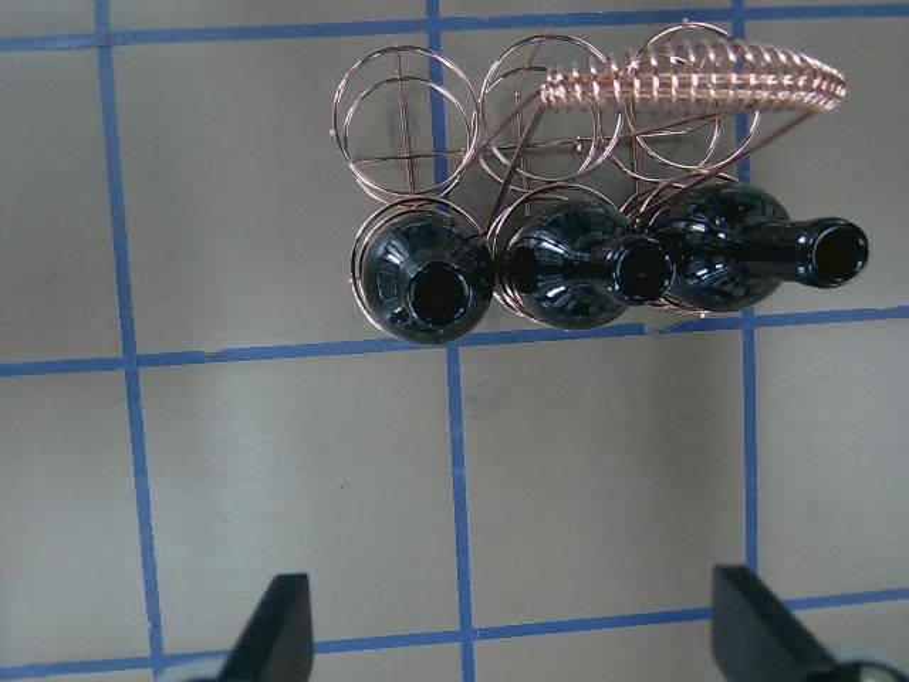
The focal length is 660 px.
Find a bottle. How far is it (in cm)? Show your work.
Location: (733, 242)
Endpoints: (744, 185), (770, 293)
Size in pixels = sqrt((770 - 744)^2 + (293 - 185)^2) = 111 px
True size: about 5.9 cm
Depth = focal length * true size / size in pixels = 660 * 5.9 / 111 = 35.1 cm
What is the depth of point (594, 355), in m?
0.520
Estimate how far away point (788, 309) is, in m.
0.528
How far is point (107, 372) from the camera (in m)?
0.496
